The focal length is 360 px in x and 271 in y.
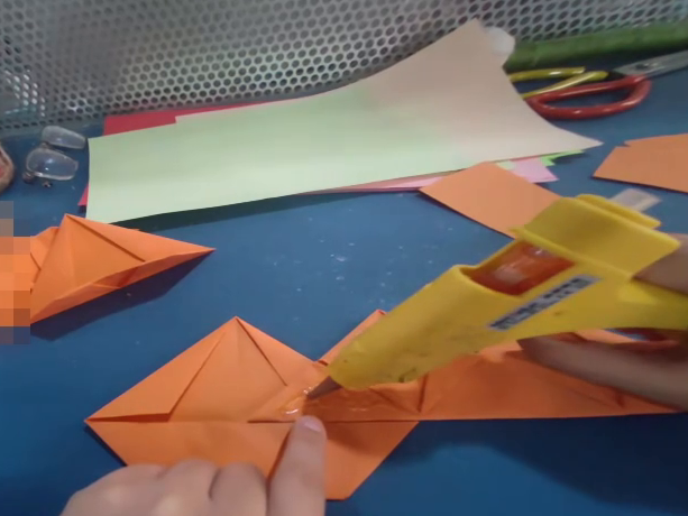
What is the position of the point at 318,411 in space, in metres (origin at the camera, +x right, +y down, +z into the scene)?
(-0.008, 0.091, 0.160)

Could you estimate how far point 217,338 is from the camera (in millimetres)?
178

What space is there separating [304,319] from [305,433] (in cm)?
8.1

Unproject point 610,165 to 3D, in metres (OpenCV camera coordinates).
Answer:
(0.169, -0.080, 0.370)

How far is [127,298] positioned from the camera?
0.628ft

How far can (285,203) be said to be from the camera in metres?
0.29

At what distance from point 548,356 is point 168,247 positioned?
19.7 cm

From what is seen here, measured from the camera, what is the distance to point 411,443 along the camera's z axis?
6.24 inches

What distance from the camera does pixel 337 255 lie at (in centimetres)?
25.1

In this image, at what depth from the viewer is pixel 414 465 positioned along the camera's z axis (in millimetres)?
151

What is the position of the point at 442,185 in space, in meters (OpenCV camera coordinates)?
(0.061, -0.065, 0.321)

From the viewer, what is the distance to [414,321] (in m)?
0.13

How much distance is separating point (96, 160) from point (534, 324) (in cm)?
37.2

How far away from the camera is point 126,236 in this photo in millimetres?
207

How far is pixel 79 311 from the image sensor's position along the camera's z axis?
0.17 metres
